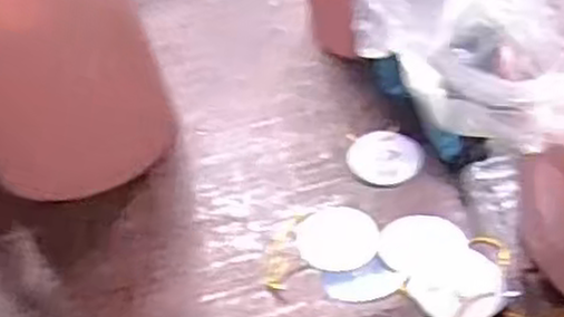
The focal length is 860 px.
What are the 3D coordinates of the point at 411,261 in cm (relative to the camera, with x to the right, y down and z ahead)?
(8.2, 6.5, 53.6)

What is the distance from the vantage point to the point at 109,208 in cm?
63.4

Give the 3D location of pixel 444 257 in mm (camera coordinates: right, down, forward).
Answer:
(103, 62, 535)

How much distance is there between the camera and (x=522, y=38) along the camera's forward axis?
44.3cm

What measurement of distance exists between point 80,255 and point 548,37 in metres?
0.340

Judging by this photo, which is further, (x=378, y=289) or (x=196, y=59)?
(x=196, y=59)

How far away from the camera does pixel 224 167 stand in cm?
63.3

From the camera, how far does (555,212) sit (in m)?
0.481

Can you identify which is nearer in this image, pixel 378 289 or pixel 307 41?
pixel 378 289

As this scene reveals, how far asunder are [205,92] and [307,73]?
82mm

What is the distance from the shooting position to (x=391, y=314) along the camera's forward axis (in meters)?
0.510

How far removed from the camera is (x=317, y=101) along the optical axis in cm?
67.6

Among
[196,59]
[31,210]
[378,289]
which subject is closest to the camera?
[378,289]

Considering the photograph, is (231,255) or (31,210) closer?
(231,255)

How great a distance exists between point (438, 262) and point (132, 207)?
22.6cm

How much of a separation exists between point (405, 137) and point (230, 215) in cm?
14.0

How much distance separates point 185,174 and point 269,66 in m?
0.132

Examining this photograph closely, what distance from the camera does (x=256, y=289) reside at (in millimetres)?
544

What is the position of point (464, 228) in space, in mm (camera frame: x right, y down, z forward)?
(120, 46, 558)

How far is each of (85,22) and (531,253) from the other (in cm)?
33.1

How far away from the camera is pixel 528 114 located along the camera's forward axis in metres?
0.401

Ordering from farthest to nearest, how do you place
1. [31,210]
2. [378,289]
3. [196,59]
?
[196,59] > [31,210] > [378,289]

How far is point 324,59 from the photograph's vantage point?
28.11 inches
